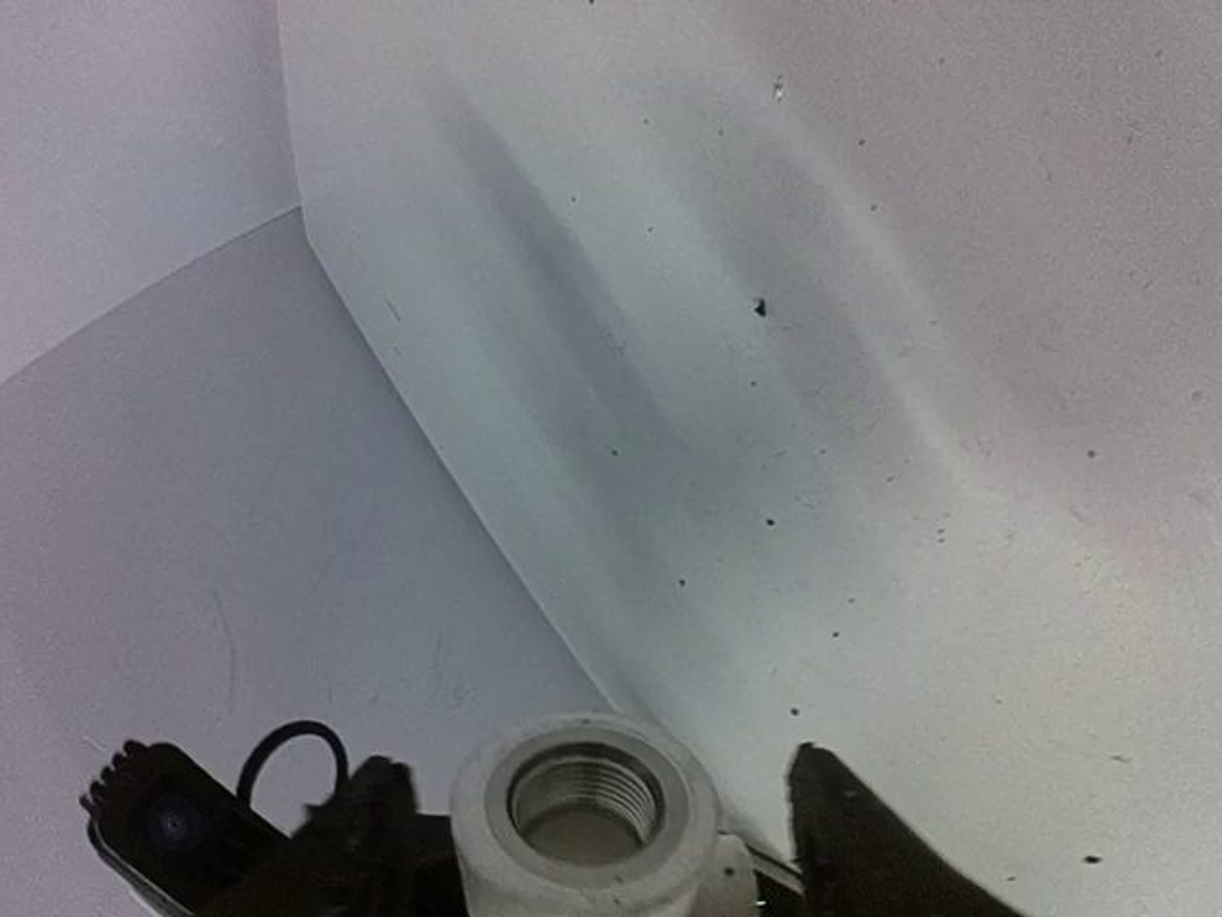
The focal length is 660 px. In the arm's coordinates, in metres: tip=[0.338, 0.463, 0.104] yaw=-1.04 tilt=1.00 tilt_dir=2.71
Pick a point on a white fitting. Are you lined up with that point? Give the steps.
White fitting: pixel (583, 812)
Going straight down, the gripper lands at: (971, 453)
Gap right in the image ≈ 0.000 m
Gap up in the image ≈ -0.008 m
Image right, in the arm's axes = (cos(yaw), sin(yaw)) = (cos(-1.04), sin(-1.04)) = (0.506, -0.862)
Image up, in the arm's axes = (-sin(yaw), cos(yaw)) = (0.862, 0.506)
Move = gap right × image right + gap up × image up = 0.000 × (0.506, -0.862) + (-0.008) × (0.862, 0.506) = (-0.007, -0.004) m
New position = tip + move = (0.338, 0.463) + (-0.007, -0.004) = (0.331, 0.459) m
Distance to move = √((-0.007)² + (-0.004)²) = 0.008 m
Lined up (within 0.02 m)? 0.008 < 0.02, so yes
